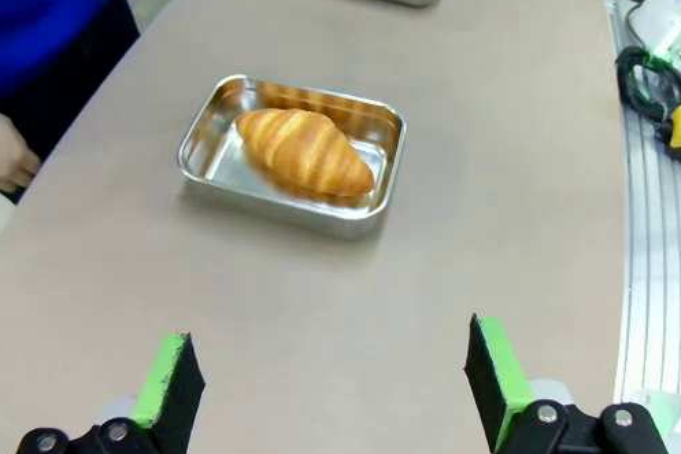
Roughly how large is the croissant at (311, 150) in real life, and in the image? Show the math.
Real span ≈ 13.5 cm
Opposite edges: (237, 125), (371, 170)
Apparent span = √((371 − 237)² + (170 − 125)²) = 141 px
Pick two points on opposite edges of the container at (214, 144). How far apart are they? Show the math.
Real span ≈ 12.7 cm
Opposite edges: (274, 217), (306, 88)
Apparent span = √((306 − 274)² + (217 − 88)²) = 133 px
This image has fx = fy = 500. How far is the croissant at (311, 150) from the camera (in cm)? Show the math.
Depth = focal length × real span ÷ apparent span = 500 × 13.5 ÷ 141 = 47.9 cm
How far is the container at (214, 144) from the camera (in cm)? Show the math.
Depth = focal length × real span ÷ apparent span = 500 × 12.7 ÷ 133 = 47.7 cm
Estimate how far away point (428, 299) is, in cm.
40.8
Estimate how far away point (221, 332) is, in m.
0.389
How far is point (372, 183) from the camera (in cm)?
44.7
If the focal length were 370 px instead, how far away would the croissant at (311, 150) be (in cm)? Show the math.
Depth = focal length × real span ÷ apparent span = 370 × 13.5 ÷ 141 = 35.4 cm
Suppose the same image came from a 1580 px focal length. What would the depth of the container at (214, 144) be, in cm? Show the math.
Depth = focal length × real span ÷ apparent span = 1580 × 12.7 ÷ 133 = 150.9 cm
